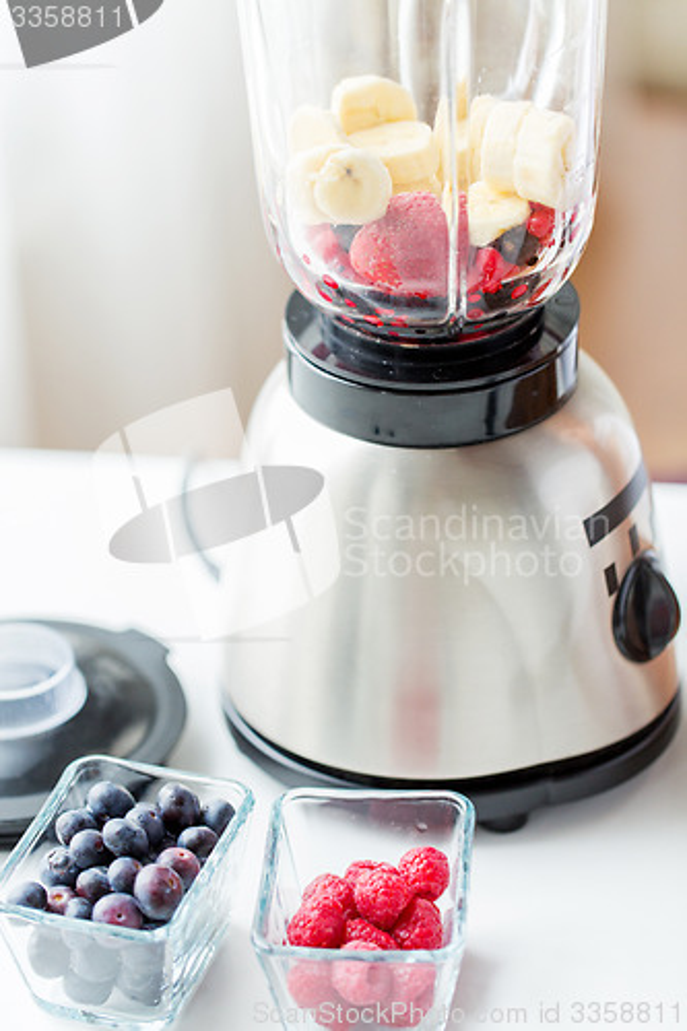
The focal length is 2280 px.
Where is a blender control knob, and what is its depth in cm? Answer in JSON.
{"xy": [644, 611], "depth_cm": 94.0}
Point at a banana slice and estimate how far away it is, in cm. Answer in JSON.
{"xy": [543, 157], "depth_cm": 88.2}
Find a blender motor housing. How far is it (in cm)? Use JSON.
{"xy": [461, 572], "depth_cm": 90.4}
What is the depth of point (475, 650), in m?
0.910
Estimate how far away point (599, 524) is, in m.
0.923
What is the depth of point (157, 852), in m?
0.880
